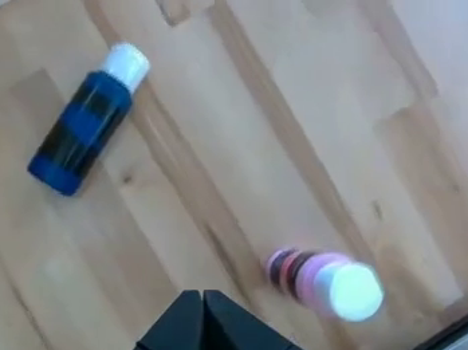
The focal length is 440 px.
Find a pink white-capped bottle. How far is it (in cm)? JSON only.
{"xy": [330, 282], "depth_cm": 20.6}
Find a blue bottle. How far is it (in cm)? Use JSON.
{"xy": [98, 106], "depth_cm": 26.5}
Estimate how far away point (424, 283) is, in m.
0.307
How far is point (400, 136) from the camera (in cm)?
30.5
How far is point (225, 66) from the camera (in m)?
0.298
